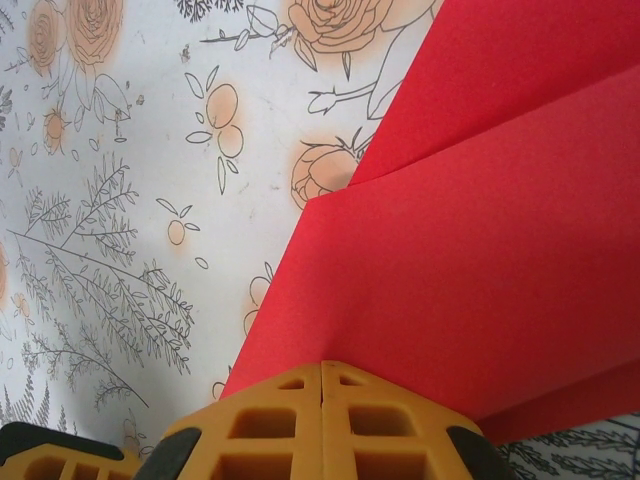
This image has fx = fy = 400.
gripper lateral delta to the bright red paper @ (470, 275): right: 2.5cm
